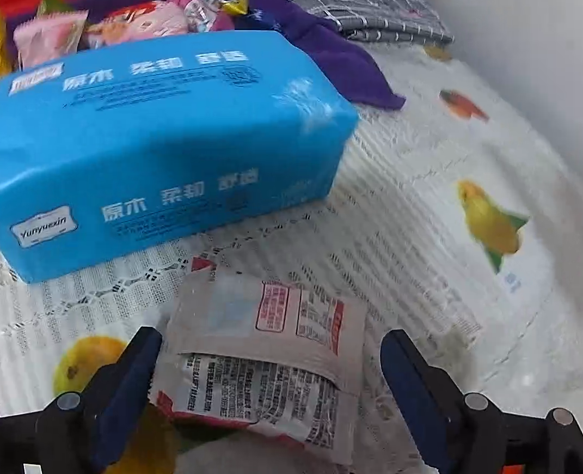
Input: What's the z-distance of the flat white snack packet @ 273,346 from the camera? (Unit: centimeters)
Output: 10.7 centimeters
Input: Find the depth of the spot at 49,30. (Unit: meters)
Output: 0.138 meters
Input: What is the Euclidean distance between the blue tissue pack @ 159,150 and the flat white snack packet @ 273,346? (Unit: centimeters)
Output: 7.4 centimeters
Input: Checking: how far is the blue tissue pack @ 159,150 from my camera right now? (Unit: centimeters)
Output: 9.9 centimeters
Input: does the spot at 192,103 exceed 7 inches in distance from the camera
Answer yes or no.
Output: no
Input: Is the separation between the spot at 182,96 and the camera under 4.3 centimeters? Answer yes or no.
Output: no
